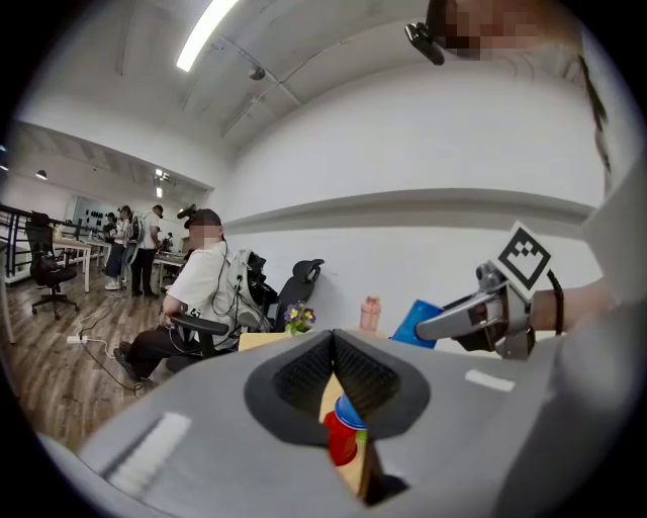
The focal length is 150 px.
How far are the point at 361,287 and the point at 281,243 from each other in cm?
87.9

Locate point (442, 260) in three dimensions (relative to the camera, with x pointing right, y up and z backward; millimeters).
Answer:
(628, -18, -701)

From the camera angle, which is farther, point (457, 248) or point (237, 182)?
point (237, 182)

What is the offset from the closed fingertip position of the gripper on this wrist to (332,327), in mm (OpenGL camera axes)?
(36, -439, -896)

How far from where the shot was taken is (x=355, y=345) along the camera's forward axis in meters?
0.085

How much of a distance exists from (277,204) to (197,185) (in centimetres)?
219.7

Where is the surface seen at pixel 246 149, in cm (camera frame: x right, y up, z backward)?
(-140.1, 190.3, -215.8)

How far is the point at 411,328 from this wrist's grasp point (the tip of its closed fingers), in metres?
0.126

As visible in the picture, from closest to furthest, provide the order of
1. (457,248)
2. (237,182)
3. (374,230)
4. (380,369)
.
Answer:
(380,369) → (457,248) → (374,230) → (237,182)

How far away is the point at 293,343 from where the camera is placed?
8.6 cm

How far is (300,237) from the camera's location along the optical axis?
1.299m

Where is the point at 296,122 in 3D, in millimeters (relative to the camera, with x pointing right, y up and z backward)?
(-345, 1598, -1439)

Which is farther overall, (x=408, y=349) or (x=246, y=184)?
(x=246, y=184)

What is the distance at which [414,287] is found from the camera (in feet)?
2.507

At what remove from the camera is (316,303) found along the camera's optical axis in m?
1.109

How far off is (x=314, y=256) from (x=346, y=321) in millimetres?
535

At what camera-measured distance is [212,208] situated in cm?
221.5

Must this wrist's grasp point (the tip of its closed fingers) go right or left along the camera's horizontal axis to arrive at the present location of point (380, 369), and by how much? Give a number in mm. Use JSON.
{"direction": "right", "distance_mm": 20}

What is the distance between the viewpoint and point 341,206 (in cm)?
108.0

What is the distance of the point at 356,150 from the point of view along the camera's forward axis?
93.1 centimetres

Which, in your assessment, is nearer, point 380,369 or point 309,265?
point 380,369

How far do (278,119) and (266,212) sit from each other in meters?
1.635

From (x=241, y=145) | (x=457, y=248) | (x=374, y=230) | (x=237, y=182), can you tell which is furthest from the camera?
(x=241, y=145)

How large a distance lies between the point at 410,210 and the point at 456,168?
35.4cm

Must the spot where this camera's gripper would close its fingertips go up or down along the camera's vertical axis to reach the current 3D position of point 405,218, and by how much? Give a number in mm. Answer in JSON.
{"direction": "up", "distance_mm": 291}

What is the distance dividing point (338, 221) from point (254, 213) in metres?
0.981

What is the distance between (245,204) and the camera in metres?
1.701
